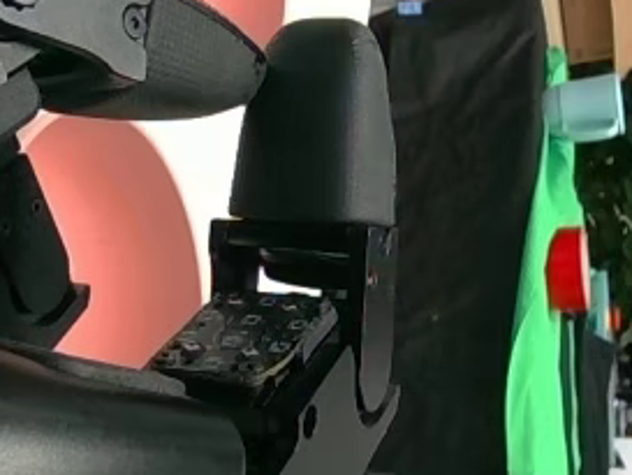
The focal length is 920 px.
How far off is point (211, 207) from whoever took this picture? Report lengths in m. -> 0.459
For this image, is the camera closer to point (429, 184) or not, when compared with point (575, 418)? Answer yes or no. -> Yes.
Is point (600, 207) more remote from the camera than point (429, 24)? Answer yes or no. -> Yes.
Camera distance of point (454, 151)? Report lengths in m. -> 1.058
